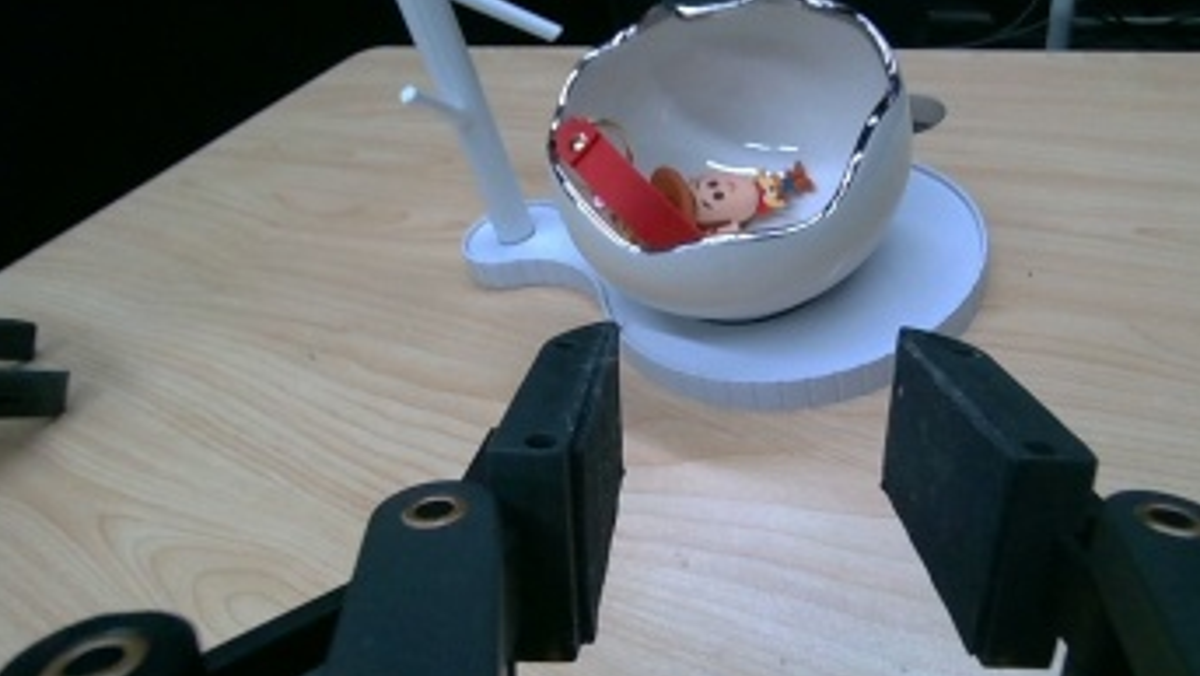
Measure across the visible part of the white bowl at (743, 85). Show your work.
Physical size ≈ 12.4 cm
Edges: (554, 192), (908, 124)
Size in pixels = √((908 − 554)² + (192 − 124)²) = 360 px
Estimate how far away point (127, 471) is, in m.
0.34
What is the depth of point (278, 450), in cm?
32.9
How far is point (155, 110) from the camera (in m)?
0.99
